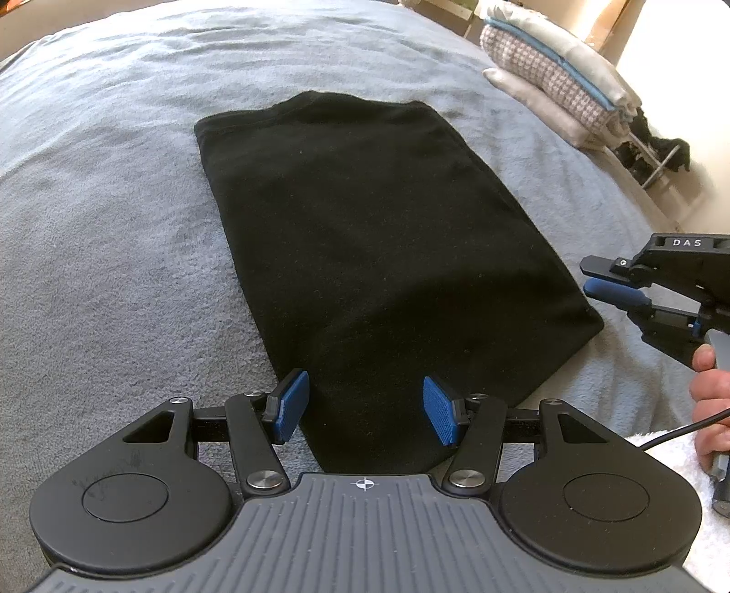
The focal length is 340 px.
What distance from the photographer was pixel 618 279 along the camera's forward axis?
0.174m

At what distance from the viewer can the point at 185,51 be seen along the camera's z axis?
0.980 feet

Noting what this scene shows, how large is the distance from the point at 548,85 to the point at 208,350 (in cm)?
57.0

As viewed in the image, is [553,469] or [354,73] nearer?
[553,469]

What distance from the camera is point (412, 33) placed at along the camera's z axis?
0.532 metres

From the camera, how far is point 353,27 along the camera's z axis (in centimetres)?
46.2

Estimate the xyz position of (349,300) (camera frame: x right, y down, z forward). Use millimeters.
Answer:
(-9, -1, 172)

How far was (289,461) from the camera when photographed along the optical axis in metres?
0.139

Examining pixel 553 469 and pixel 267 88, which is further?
pixel 267 88

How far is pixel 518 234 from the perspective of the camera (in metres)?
0.230

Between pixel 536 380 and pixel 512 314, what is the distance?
0.141 feet

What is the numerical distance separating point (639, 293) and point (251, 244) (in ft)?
0.786

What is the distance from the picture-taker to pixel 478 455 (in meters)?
0.071

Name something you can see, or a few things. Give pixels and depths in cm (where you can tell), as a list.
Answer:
- white towel [709, 541]
- grey blanket [114, 256]: 15.5 cm
- black garment [379, 256]: 18.9 cm

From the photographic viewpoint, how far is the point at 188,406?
0.291 ft

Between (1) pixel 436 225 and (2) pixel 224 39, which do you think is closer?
(1) pixel 436 225

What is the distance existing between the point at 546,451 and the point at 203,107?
1.058 feet

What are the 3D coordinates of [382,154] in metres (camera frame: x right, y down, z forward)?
(0.011, -0.109, 0.236)
